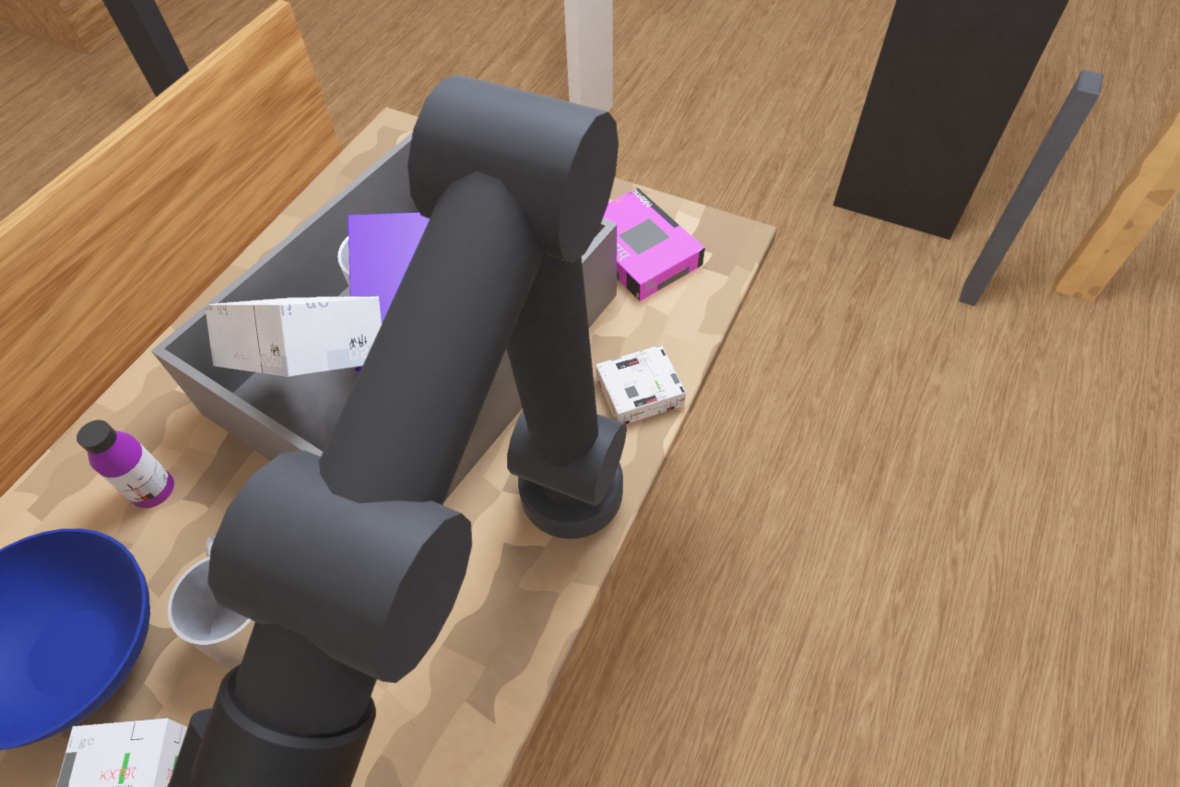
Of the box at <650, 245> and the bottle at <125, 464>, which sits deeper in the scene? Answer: the box
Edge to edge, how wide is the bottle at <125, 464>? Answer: 4.4 centimeters
